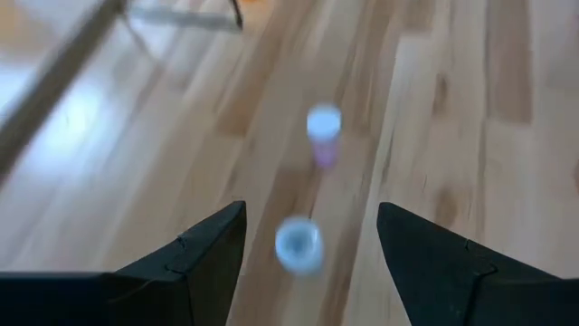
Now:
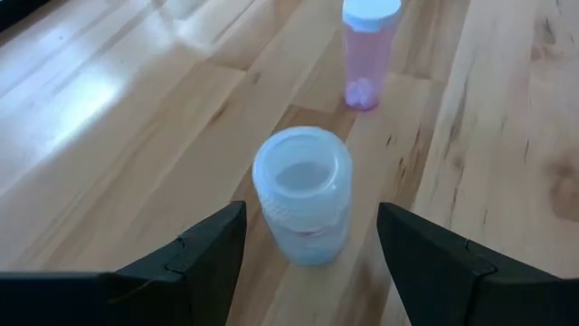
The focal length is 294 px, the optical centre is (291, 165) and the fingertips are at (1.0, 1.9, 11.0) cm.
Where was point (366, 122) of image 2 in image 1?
[330, 175]
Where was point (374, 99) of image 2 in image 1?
[332, 158]
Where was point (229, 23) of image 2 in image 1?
[220, 92]
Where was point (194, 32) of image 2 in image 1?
[198, 103]
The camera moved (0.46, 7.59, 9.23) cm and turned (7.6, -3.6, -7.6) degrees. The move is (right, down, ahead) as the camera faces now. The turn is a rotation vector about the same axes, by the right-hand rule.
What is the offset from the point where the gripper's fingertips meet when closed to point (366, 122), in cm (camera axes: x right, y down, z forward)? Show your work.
In image 1: (330, 175)
Lens distortion: small
With the camera's turn undone = (330, 175) rotated by (-7.6, 3.6, 7.6) degrees = (345, 221)
Shift in y = 221 - 122 = 99 px
Pixels from centre = 221 - 165 = 56 px
Depth = (focal length · move down - pixels from centre · move ahead) / shift = (294 · 7.59 - 56 · 9.23) / 99 = (2231.46 - 516.88) / 99 = 1714.58 / 99 = 17.3 cm
Right of the camera = (x - centre x) · depth / focal length = (366 - 291) · 17.3 / 294 = 4.4 cm
Down from the camera = (y - centre y) · depth / focal length = (122 - 165) · 17.3 / 294 = -2.5 cm
Offset = (right, down, depth) - fingertips = (4.4, -2.5, 17.3) - (1.0, 1.9, 11.0) = (3.4, -4.4, 6.3) cm
Between the fingers? no
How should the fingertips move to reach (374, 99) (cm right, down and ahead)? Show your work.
In image 1: (332, 158)
Lens distortion: small
With the camera's turn undone = (332, 158) rotated by (-7.6, 3.6, 7.6) degrees = (349, 204)
Shift in y = 204 - 99 = 105 px
Pixels from centre = 204 - 165 = 39 px
Depth = (focal length · move down - pixels from centre · move ahead) / shift = (294 · 7.59 - 39 · 9.23) / 105 = (2231.46 - 359.97) / 105 = 1871.49 / 105 = 17.8 cm
Right of the camera = (x - centre x) · depth / focal length = (374 - 291) · 17.8 / 294 = 5.0 cm
Down from the camera = (y - centre y) · depth / focal length = (99 - 165) · 17.8 / 294 = -4.0 cm
Offset = (right, down, depth) - fingertips = (5.0, -4.0, 17.8) - (1.0, 1.9, 11.0) = (4.0, -5.9, 6.8) cm
Between the fingers? no
